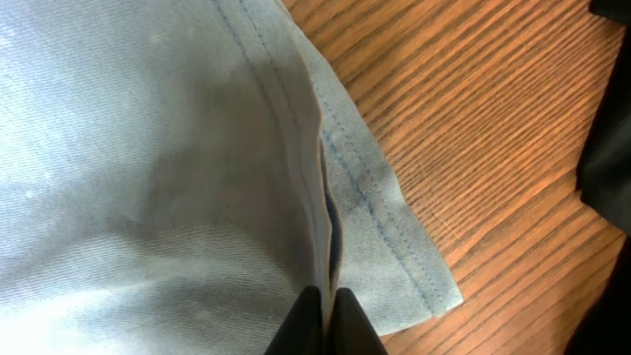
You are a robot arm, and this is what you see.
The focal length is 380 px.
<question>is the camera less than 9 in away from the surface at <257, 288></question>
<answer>Yes.</answer>
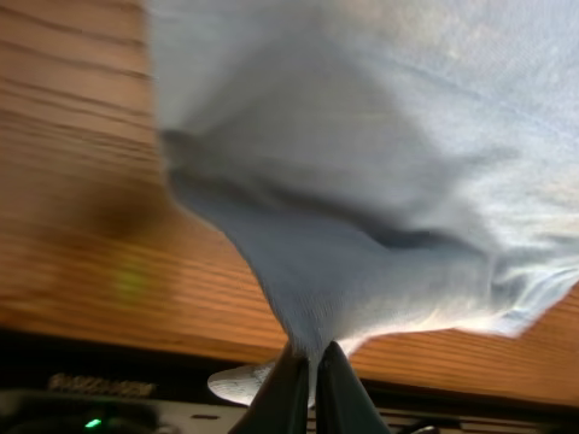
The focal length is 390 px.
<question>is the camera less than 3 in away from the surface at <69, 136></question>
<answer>No.</answer>
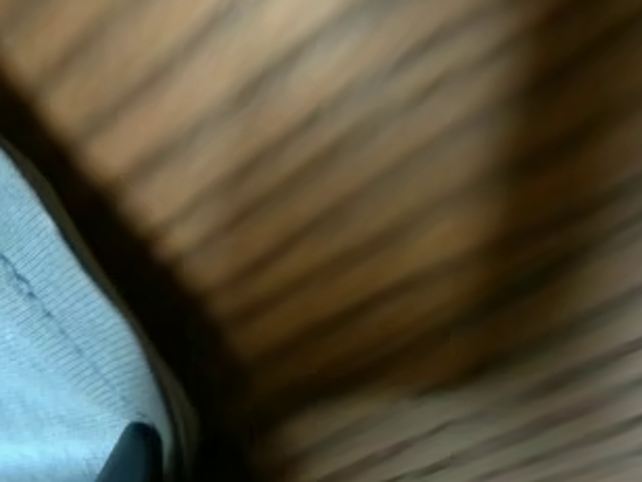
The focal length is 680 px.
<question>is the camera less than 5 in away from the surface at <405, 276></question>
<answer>Yes.</answer>
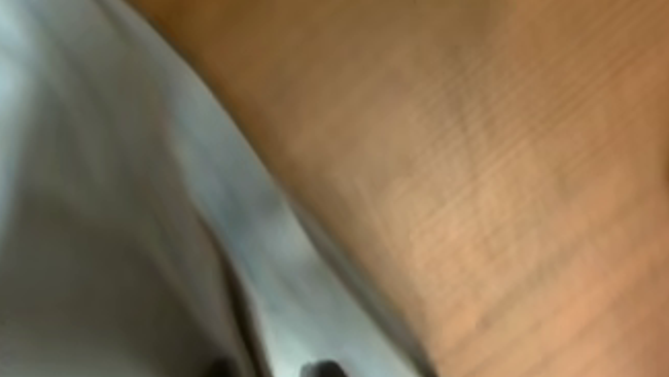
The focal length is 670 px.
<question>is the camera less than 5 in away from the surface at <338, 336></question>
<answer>No.</answer>
